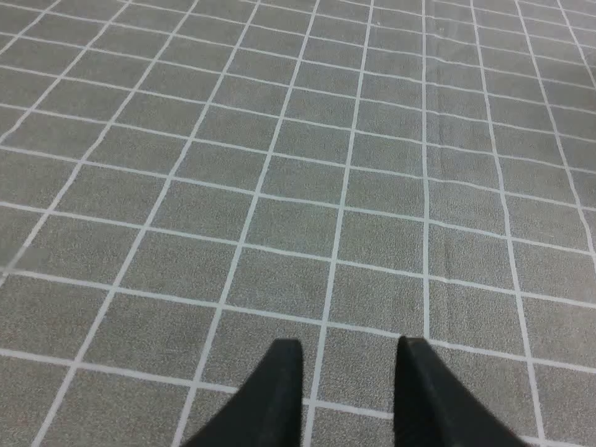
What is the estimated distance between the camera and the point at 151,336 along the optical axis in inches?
9.66

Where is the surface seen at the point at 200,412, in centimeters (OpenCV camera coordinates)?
(-3.8, 7.4, 22.3)

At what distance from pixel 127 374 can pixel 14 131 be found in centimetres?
18.1

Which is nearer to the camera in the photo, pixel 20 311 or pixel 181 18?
pixel 20 311

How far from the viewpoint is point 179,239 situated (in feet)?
0.944

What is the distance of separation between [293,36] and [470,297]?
281mm

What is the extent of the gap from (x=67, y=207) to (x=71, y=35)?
0.621ft

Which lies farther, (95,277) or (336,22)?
(336,22)

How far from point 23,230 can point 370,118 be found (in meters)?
0.225

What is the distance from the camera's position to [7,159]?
318mm

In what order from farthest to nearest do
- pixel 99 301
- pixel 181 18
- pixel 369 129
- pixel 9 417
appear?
1. pixel 181 18
2. pixel 369 129
3. pixel 99 301
4. pixel 9 417

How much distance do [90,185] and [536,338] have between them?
0.795ft

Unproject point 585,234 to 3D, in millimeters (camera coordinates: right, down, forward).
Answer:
(169, 6, 321)

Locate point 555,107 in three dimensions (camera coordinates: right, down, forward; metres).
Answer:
(0.200, -0.090, 0.427)

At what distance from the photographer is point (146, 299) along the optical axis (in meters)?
0.259

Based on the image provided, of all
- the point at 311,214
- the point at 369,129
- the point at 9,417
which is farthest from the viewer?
the point at 369,129

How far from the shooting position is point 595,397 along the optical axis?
0.796 feet

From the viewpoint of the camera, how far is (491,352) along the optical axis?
25.5cm

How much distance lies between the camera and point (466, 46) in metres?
0.490

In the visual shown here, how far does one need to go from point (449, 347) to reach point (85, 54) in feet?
1.054

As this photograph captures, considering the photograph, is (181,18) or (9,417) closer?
(9,417)

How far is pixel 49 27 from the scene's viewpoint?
0.430 metres

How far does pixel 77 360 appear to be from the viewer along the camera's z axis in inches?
9.22
